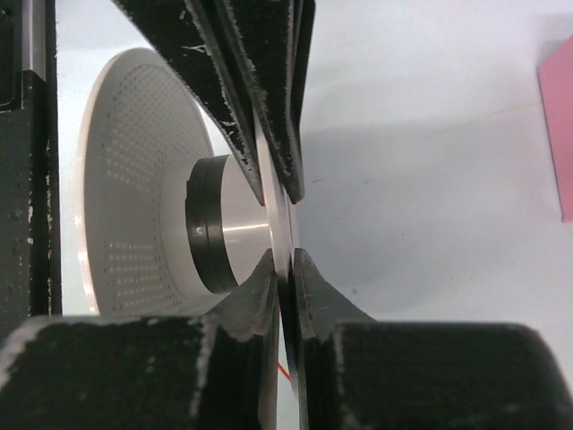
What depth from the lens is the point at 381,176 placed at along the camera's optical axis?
12.94 inches

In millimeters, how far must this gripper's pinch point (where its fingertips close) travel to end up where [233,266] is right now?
39

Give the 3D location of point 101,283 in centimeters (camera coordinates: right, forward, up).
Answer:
(-6.2, 11.4, -2.2)

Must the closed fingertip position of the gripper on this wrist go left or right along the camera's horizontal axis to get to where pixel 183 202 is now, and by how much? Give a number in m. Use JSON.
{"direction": "left", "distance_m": 0.050}

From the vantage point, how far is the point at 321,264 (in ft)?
1.008

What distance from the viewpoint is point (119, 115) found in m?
0.137

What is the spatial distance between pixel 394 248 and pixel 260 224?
18.1cm

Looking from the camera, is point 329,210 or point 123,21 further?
point 123,21

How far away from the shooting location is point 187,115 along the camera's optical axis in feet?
0.634

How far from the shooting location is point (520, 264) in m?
0.312

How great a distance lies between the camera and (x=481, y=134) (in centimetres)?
34.2

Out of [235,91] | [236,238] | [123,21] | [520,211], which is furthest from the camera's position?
[123,21]

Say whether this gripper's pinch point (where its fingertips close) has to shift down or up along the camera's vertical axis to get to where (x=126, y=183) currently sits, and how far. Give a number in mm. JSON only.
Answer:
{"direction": "up", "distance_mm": 30}

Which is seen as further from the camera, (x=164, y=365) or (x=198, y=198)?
(x=198, y=198)

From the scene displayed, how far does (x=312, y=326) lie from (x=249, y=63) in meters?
0.070

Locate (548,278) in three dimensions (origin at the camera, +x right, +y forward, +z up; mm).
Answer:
(231, 309, -54)

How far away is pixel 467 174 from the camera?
13.06 inches

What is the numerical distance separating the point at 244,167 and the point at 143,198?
0.052 metres

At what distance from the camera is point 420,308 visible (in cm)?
30.0

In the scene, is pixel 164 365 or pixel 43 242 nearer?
pixel 164 365

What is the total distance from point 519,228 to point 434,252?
0.085 m

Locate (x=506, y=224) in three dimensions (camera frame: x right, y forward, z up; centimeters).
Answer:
(19.9, 32.1, -0.7)

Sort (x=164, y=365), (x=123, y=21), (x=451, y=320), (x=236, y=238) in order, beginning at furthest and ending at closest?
(x=123, y=21) → (x=451, y=320) → (x=236, y=238) → (x=164, y=365)

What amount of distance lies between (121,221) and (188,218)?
39mm

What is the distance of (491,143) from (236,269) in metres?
0.295

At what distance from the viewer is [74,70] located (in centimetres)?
35.0

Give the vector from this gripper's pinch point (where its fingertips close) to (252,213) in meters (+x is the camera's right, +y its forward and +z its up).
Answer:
(-0.017, 0.020, 0.019)
